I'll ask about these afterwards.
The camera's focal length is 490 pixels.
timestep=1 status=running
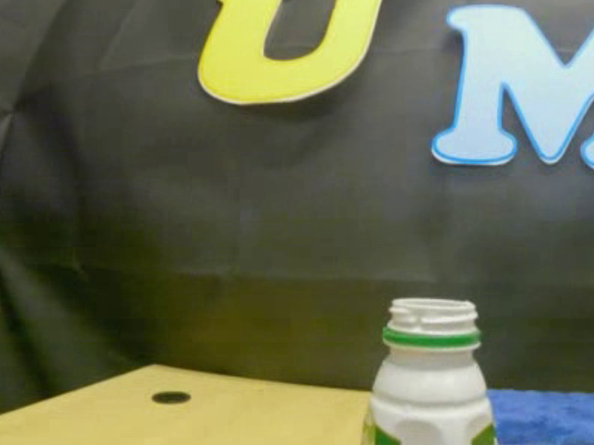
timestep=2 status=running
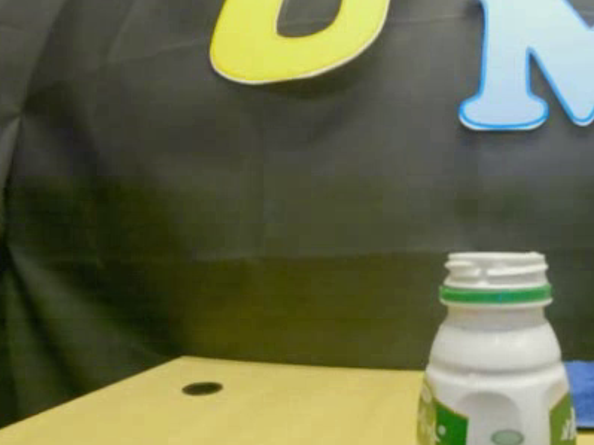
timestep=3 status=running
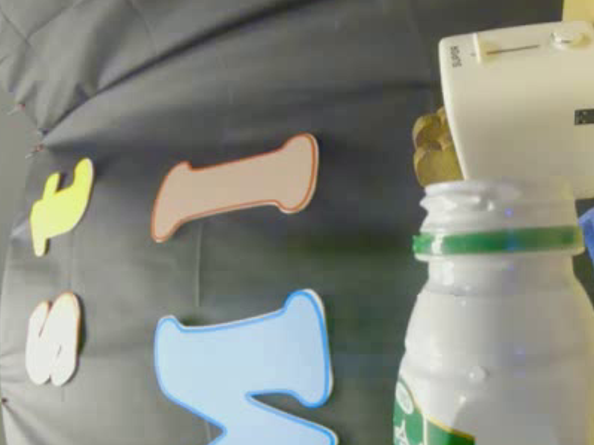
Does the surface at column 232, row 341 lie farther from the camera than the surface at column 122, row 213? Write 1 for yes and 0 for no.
0
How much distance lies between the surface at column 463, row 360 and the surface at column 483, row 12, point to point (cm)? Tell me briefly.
It comes to 76.6 centimeters.
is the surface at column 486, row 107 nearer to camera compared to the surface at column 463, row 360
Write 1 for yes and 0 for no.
0
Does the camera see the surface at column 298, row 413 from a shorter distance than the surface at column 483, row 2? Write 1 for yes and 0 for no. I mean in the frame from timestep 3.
1
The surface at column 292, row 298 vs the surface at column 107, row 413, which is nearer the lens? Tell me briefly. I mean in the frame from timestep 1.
The surface at column 107, row 413 is in front.
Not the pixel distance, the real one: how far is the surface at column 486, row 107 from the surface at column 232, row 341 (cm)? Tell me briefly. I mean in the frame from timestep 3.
Estimated: 48.3 centimeters.
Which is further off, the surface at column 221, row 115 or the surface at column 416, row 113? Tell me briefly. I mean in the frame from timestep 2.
The surface at column 221, row 115 is farther.
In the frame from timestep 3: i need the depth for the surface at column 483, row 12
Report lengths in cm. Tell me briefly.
Depth: 67.4 centimeters.
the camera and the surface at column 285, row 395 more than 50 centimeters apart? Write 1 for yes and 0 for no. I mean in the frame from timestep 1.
1
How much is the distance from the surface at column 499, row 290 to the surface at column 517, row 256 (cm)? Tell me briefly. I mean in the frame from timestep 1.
That's roughly 5.9 centimeters.
